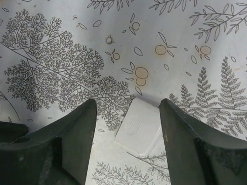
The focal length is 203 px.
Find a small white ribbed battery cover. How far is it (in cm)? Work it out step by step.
Pixel: (140, 125)
Edges: (123, 119), (160, 138)
Apparent size = sqrt((160 - 123)**2 + (138 - 119)**2) = 42 px
True size ~ 3.6 cm
Depth = focal length * true size / apparent size = 203 * 3.6 / 42 = 17.4 cm
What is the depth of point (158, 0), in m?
0.147
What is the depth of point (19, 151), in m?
0.047
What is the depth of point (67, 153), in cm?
8.0
